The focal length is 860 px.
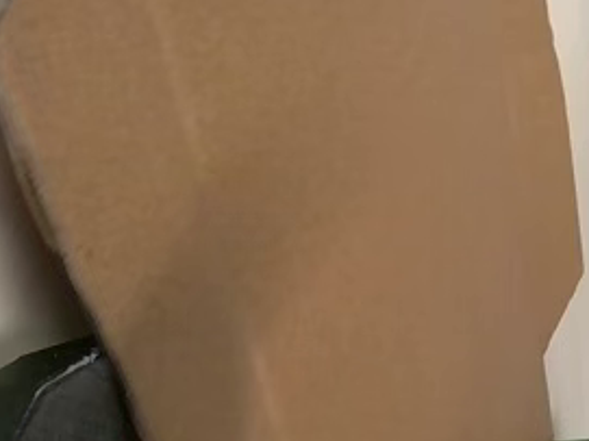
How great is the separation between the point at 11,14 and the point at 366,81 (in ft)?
0.301

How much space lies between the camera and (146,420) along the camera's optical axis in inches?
3.66

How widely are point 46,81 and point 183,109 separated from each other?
23 mm

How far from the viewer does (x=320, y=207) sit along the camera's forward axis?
0.146 metres

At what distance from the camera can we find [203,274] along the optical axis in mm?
106

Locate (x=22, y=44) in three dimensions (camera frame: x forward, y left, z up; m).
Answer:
(0.090, 0.027, 0.018)

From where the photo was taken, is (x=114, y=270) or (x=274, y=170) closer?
(x=114, y=270)

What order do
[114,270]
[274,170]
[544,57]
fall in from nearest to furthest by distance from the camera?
[114,270] < [274,170] < [544,57]

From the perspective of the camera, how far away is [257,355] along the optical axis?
0.393 ft

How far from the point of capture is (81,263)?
0.091 meters

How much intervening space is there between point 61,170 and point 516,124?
9.45 inches

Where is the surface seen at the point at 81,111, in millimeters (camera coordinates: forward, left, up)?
(94, 22, 11)

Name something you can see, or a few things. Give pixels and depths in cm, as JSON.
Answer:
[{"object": "lid", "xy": [320, 235], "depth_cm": 14.5}]

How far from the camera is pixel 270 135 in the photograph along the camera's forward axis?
13.2 cm

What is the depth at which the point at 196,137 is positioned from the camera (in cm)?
11.2

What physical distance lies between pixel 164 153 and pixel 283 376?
0.040 metres

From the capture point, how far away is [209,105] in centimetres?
11.7
